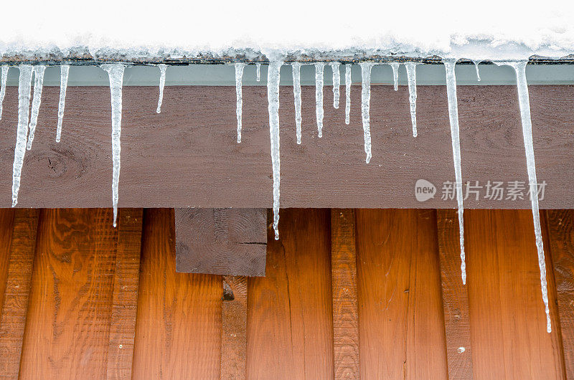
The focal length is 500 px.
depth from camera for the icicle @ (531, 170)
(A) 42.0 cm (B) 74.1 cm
(B)
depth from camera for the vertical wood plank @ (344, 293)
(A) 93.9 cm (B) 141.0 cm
(A)
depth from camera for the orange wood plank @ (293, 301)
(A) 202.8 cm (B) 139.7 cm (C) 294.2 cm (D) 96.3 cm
(D)
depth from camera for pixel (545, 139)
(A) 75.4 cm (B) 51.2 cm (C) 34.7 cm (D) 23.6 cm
(A)
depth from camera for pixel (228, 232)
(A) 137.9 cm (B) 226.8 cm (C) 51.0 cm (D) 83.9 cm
(D)
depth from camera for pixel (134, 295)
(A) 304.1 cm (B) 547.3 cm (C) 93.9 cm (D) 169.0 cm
(C)
